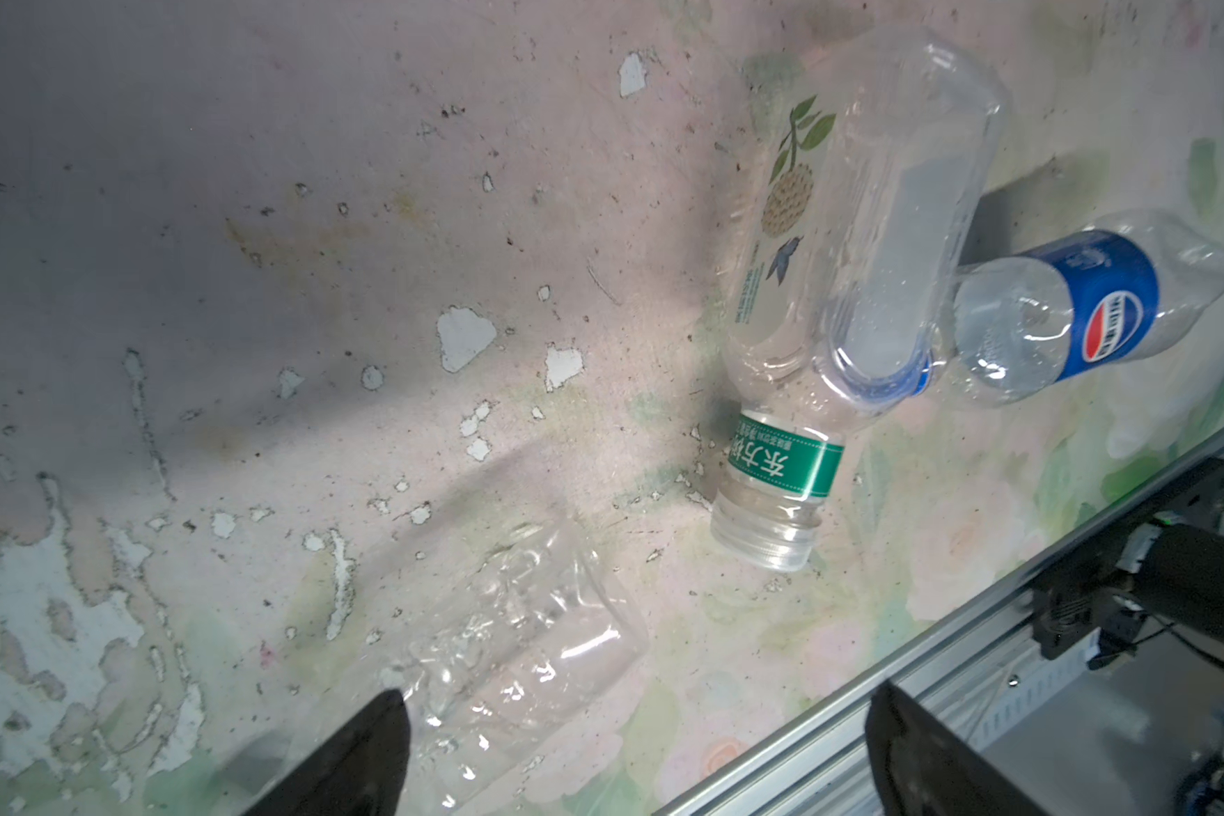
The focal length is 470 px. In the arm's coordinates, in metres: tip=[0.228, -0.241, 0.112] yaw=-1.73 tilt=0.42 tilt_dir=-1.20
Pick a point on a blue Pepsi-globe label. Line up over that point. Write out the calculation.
Blue Pepsi-globe label: pixel (1105, 269)
Going straight down, the gripper lands at: (548, 499)
Error right in the picture ~ 0.214 m
Error up in the picture ~ 0.082 m
Picture right, in the arm's axes = (cos(yaw), sin(yaw)) = (cos(-1.73), sin(-1.73)) = (-0.159, -0.987)
Picture up, in the arm's axes = (-sin(yaw), cos(yaw)) = (0.987, -0.159)
Move = error right * picture right + error up * picture up = 0.214 * (-0.159, -0.987) + 0.082 * (0.987, -0.159) = (0.047, -0.224) m
Target = tip + move = (0.228, -0.241) + (0.047, -0.224) = (0.275, -0.465) m
Length of the move = sqrt(0.047**2 + (-0.224)**2) = 0.229 m
Lined up to begin with (within 0.02 m)? 0.229 >= 0.02, so no
